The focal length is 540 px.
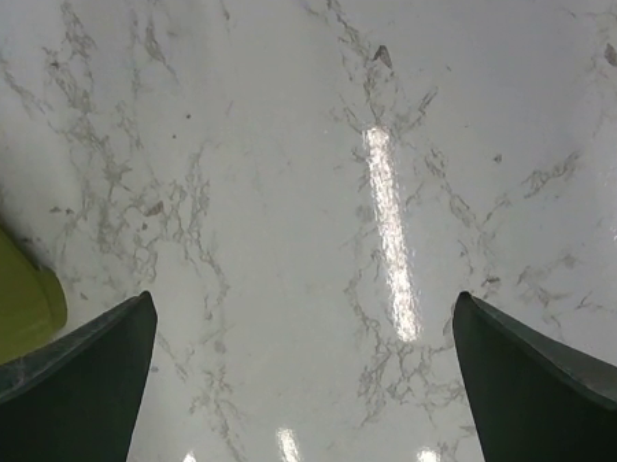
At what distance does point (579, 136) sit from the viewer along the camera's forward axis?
1.006 feet

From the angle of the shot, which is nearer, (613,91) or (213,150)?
(613,91)

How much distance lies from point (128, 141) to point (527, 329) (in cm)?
40.8

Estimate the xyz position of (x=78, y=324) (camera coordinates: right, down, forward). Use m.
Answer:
(-0.241, 0.098, 0.561)

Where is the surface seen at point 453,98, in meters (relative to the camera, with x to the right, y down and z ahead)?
(0.090, -0.082, 0.331)

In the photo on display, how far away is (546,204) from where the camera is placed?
326 mm

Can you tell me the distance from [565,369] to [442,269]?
0.280 m

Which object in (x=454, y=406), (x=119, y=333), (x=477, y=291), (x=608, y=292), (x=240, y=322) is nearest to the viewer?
(x=119, y=333)

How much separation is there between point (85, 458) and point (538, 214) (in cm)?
29.7

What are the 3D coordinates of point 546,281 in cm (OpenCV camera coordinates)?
(15.1, 3.2, 33.9)

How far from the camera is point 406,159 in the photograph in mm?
355

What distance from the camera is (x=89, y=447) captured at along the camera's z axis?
106 mm

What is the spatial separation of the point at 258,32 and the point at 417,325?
0.778 feet

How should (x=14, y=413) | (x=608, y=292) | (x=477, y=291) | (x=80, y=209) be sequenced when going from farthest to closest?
(x=80, y=209)
(x=477, y=291)
(x=608, y=292)
(x=14, y=413)

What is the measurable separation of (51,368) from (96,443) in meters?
0.025

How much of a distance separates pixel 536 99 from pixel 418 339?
0.182 meters

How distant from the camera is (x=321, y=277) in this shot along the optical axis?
1.349 ft

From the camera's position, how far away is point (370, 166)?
14.48 inches

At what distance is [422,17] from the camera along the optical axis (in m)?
0.325

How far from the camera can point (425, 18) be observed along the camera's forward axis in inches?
12.79

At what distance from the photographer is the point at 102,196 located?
491mm

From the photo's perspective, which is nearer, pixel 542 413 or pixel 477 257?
pixel 542 413
